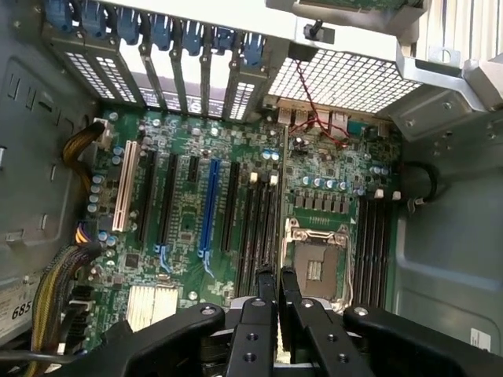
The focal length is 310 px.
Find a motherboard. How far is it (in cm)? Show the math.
Location: (200, 202)
Edge pixels: (81, 227), (356, 242)
Span in pixels = sqrt((356 - 81)^2 + (242 - 227)^2) = 275 px
Actual span ≈ 26.8 cm
Depth = focal length * actual span / span in pixels = 310 * 26.8 / 275 = 30.2 cm
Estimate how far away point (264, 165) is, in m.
0.324
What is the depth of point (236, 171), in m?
0.310
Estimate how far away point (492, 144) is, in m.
0.228
